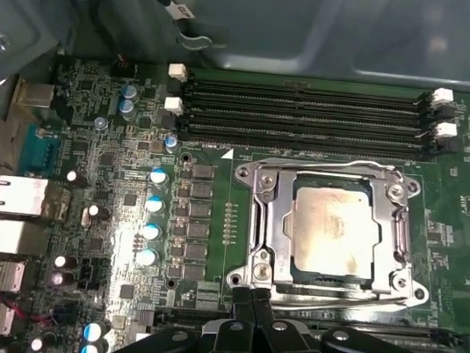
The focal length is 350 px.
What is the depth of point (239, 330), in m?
0.11
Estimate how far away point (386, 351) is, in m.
0.10
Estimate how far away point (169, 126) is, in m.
0.18
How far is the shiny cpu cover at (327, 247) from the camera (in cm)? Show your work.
Physical size ≈ 7.5 cm
Edge pixels: (327, 163), (327, 308)
Size in the image = 308 - 163 = 145 px
Depth = focal length * physical size / size in the image = 350 * 7.5 / 145 = 18.1 cm
